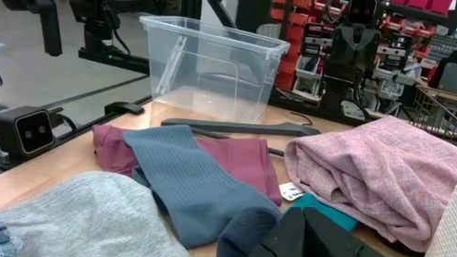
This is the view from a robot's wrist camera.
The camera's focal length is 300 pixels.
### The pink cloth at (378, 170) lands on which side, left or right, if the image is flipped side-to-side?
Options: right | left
left

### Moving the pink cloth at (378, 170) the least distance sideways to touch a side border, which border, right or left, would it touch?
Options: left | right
right

